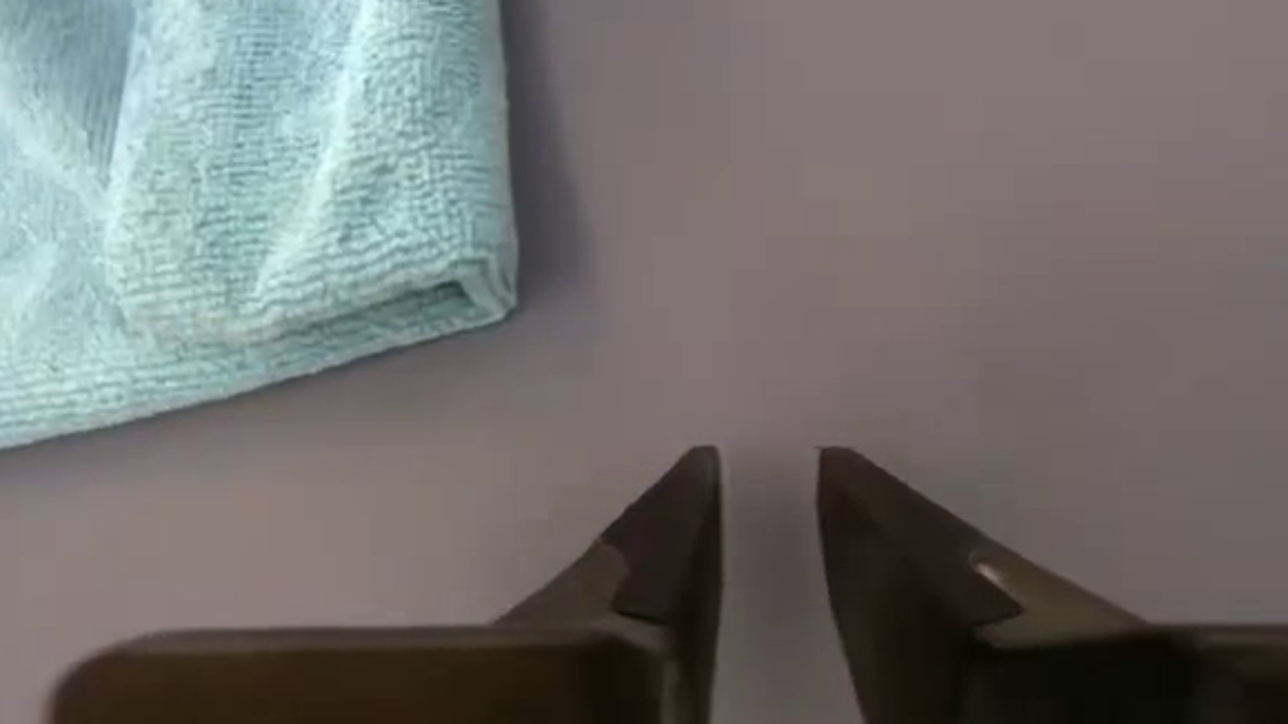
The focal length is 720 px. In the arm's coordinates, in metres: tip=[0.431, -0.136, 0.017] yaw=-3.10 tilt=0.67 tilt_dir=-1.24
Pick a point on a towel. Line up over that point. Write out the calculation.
Towel: at (247, 198)
Spot straight below the gripper: (779, 492)
Gap right in the image ~ -0.091 m
Gap up in the image ~ 0.052 m
Image right, in the arm's axes = (cos(yaw), sin(yaw)) = (cos(-3.10), sin(-3.10)) = (-0.999, -0.042)
Image up, in the arm's axes = (-sin(yaw), cos(yaw)) = (0.042, -0.999)
Move = gap right * image right + gap up * image up = -0.091 * (-0.999, -0.042) + 0.052 * (0.042, -0.999) = (0.093, -0.048) m
Target = tip + move = (0.431, -0.136) + (0.093, -0.048) = (0.524, -0.184) m
Length of the move = sqrt(0.093**2 + (-0.048)**2) = 0.105 m
Lined up before the move (within 0.02 m)? 0.105 >= 0.02, so no
